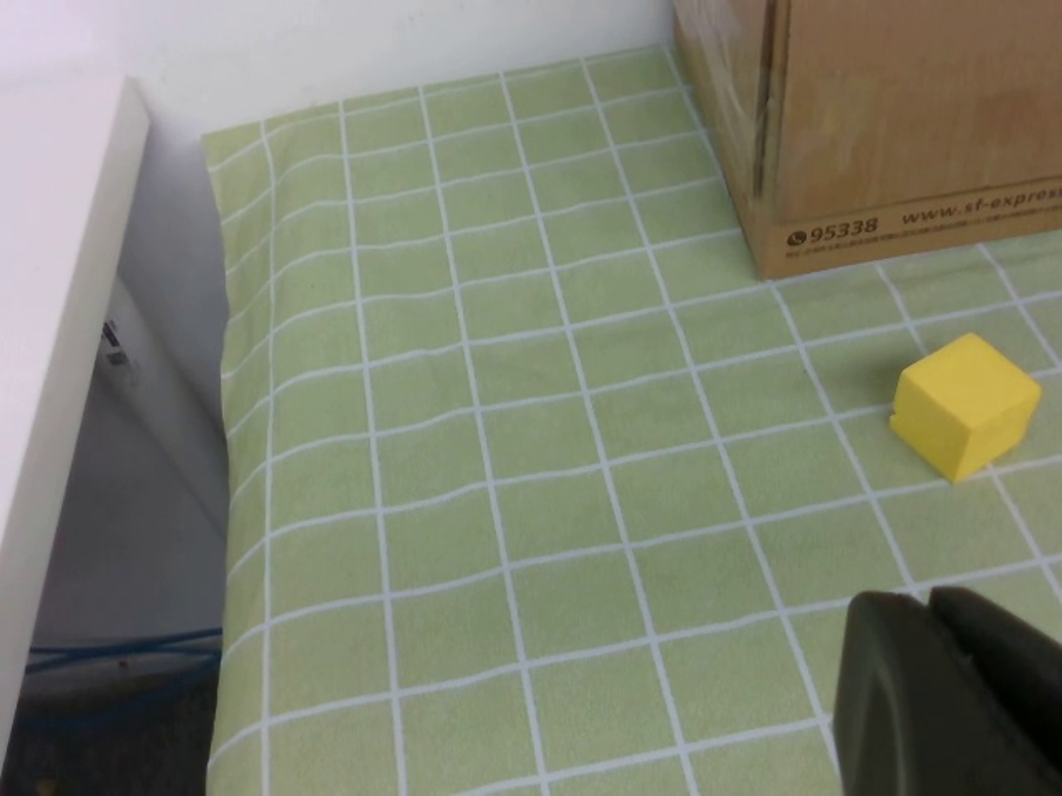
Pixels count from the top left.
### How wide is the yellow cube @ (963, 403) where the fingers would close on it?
My estimate is 0.053 m.

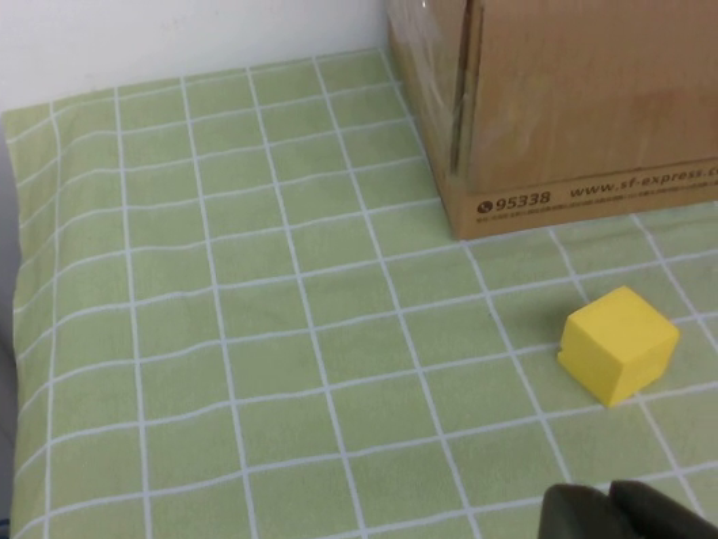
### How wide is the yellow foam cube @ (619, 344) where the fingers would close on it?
My estimate is 0.049 m.

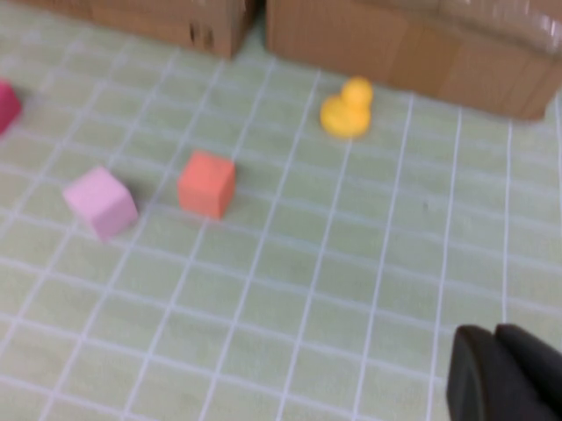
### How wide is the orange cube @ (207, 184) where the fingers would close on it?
My estimate is 0.046 m.

